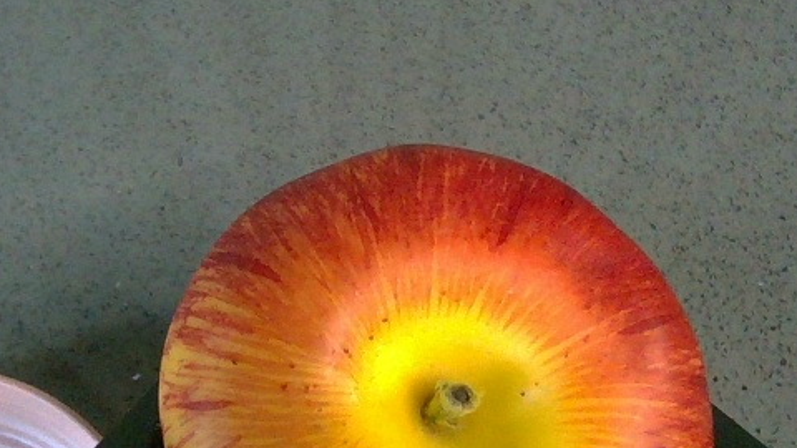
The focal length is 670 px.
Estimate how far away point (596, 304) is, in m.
0.076
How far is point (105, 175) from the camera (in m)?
0.317
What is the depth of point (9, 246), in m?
0.296
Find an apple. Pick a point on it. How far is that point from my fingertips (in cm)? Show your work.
Where the fingertips would meet: pixel (401, 374), depth ≈ 10.2 cm
Apple: pixel (437, 412), depth ≈ 7.3 cm
Forward = object depth - fingertip depth = 7.3 - 10.2 = -2.9 cm
Right of the fingertips ≈ 0.2 cm
Down from the fingertips ≈ -0.2 cm
Total distance = sqrt(forward^2 + right^2 + down^2) = sqrt((-2.9)^2 + 0.2^2 + (-0.2)^2) = 2.9 cm
